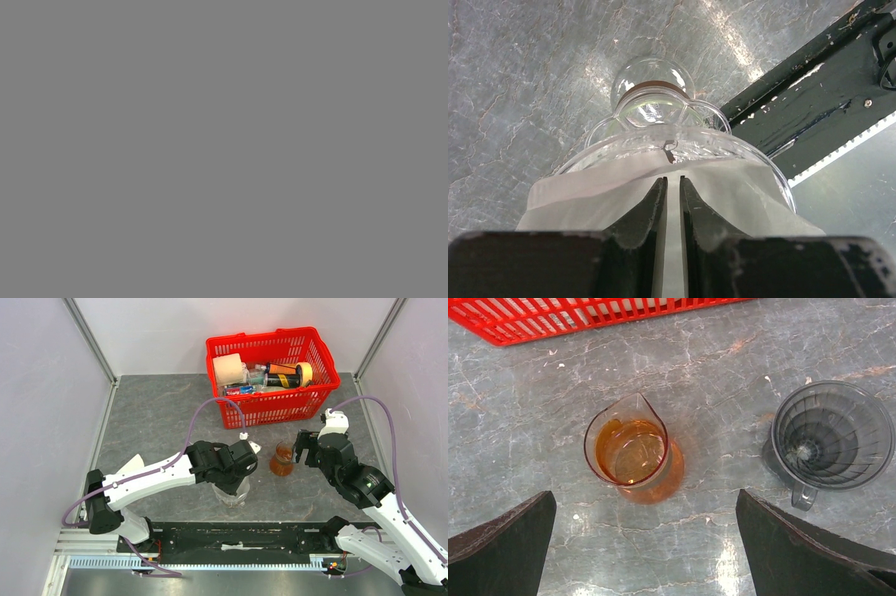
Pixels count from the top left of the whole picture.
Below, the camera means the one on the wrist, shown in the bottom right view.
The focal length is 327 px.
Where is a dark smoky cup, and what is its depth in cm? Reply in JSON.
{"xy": [832, 435], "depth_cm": 34.3}
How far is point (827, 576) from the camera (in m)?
0.075
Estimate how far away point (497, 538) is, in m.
0.094
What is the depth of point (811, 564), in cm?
8.3
